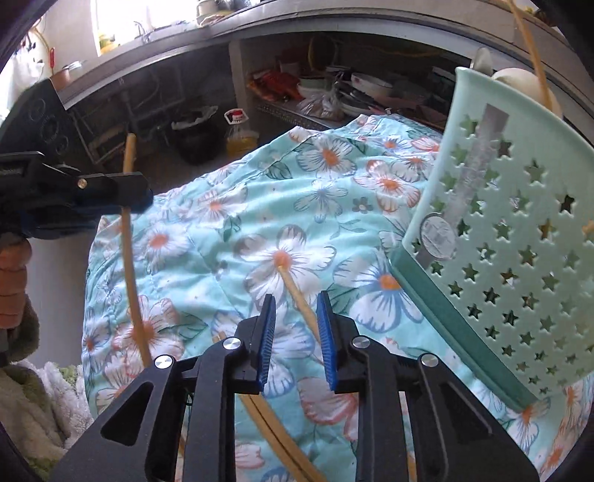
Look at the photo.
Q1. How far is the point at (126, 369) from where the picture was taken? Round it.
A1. 11 cm

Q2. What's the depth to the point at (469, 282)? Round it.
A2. 10 cm

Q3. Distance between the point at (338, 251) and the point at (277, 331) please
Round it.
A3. 7 cm

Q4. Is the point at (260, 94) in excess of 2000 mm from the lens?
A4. no

